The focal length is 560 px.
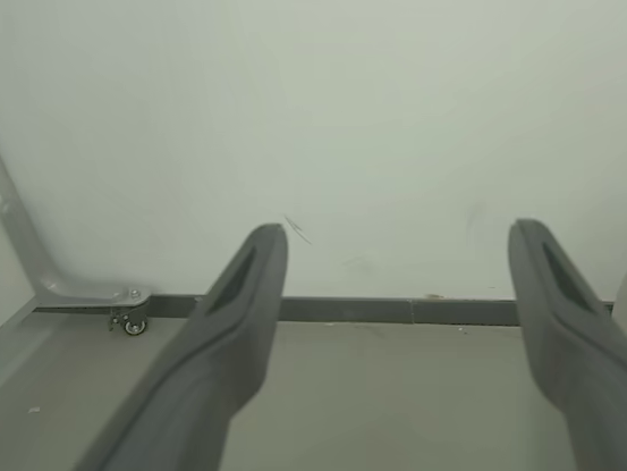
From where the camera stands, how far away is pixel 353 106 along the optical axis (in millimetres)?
712

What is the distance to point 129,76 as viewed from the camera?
790 millimetres

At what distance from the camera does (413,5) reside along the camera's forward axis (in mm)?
623

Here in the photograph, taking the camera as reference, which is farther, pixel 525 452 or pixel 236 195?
pixel 236 195

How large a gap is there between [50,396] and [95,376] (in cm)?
6.8

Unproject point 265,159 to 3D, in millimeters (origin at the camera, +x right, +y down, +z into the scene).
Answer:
(-66, -106, 794)

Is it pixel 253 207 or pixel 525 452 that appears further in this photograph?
pixel 253 207

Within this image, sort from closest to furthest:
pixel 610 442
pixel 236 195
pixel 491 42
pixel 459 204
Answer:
pixel 610 442 → pixel 491 42 → pixel 459 204 → pixel 236 195

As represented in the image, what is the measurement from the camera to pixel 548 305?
0.273 ft

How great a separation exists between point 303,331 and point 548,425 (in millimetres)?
393

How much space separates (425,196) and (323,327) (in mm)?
287

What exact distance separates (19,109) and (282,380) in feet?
1.858

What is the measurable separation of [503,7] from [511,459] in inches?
20.14

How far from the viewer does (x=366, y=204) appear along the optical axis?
783 mm

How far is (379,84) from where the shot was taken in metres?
0.686

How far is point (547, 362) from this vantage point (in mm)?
84

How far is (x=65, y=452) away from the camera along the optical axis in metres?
0.792

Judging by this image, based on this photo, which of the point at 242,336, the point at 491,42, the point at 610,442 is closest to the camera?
the point at 610,442

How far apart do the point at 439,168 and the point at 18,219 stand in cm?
68.7

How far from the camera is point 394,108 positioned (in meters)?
0.697

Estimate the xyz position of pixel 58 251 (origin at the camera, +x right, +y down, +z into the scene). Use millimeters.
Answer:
(-442, 27, 1021)

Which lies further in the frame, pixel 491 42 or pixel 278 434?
pixel 278 434

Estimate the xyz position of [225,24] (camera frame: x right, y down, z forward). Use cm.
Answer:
(-11.0, -26.4, 70.8)
